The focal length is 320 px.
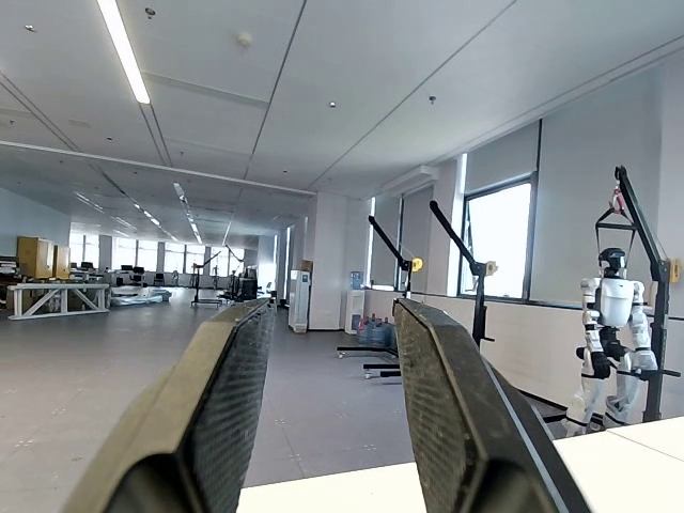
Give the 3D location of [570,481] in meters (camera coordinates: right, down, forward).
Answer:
(0.038, 0.034, 0.054)

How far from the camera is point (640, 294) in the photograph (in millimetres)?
1793

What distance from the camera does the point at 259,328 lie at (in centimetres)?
8.4

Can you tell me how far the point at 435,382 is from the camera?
6.7 cm

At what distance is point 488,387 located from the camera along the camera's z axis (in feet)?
0.200

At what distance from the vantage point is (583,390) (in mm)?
1844

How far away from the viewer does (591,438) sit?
700mm

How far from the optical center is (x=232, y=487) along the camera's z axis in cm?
7.1

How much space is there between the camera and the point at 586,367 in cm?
181.3

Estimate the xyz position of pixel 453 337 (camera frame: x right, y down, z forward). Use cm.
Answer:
(2.4, 1.2, 7.0)

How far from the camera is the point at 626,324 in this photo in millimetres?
1814
